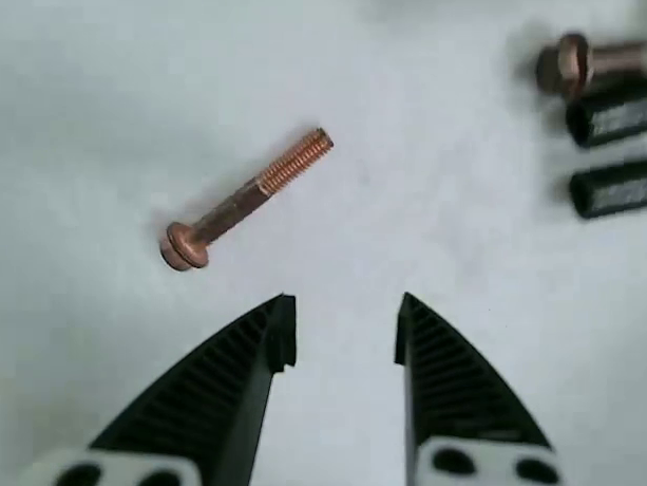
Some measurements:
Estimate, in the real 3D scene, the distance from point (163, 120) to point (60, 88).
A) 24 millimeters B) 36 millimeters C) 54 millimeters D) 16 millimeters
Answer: B) 36 millimeters
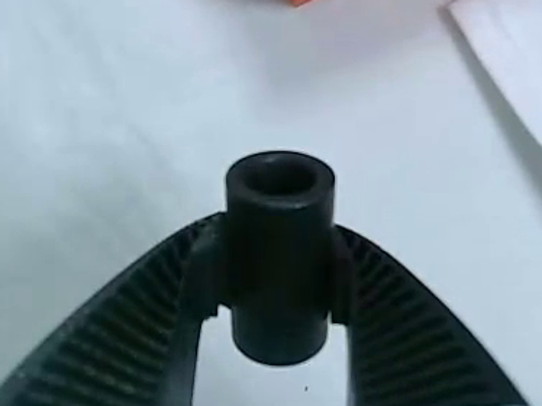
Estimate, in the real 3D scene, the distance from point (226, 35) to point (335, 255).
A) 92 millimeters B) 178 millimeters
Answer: A) 92 millimeters
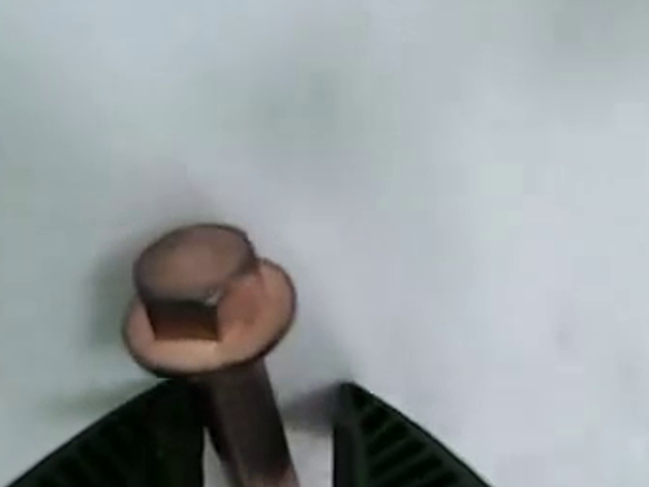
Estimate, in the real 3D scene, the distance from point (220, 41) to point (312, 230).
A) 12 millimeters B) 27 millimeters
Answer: B) 27 millimeters
